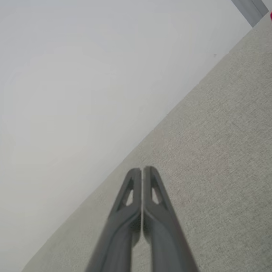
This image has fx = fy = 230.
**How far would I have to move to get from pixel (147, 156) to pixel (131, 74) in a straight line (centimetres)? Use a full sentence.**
The Euclidean distance from pixel (147, 156) to pixel (131, 74) measures 28.4 centimetres.

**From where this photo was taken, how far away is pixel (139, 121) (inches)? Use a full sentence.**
The depth of pixel (139, 121) is 26.1 inches.

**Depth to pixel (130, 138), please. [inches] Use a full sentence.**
The distance between the lens and pixel (130, 138) is 26.8 inches.

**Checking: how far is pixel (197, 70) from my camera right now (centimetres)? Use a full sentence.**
In camera coordinates, pixel (197, 70) has a depth of 61.8 centimetres.

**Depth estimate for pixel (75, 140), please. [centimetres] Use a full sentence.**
The camera is separated from pixel (75, 140) by 66.3 centimetres.

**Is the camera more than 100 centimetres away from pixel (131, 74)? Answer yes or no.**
no

